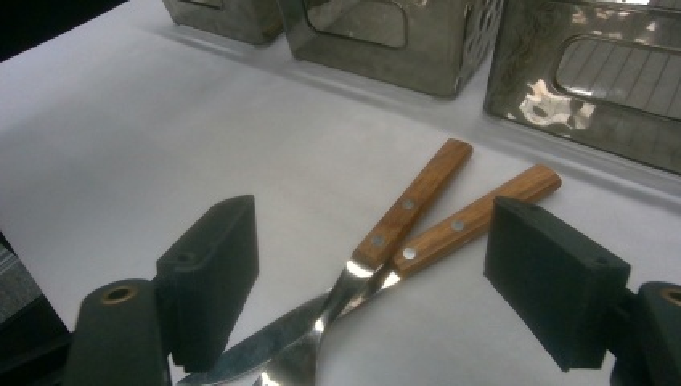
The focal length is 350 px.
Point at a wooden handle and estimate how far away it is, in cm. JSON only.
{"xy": [381, 242], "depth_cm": 15.7}
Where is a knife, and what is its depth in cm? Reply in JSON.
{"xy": [535, 184], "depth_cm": 17.5}
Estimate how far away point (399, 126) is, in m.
0.231
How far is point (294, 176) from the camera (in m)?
0.218
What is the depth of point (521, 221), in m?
0.084
